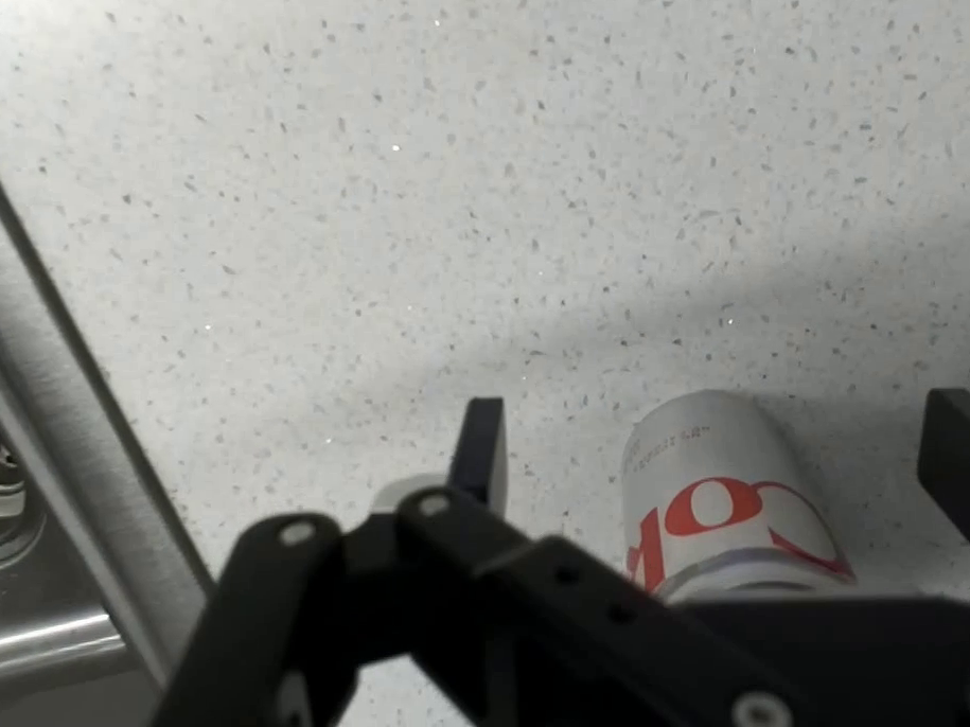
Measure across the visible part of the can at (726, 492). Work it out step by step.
Physical span ~ 5.3 cm
Edges: (623, 502), (808, 485)
Apparent span = sqrt((808 - 623)**2 + (502 - 485)**2) = 186 px
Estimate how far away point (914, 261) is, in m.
0.241
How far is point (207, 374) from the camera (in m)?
0.266
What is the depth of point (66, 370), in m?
0.266
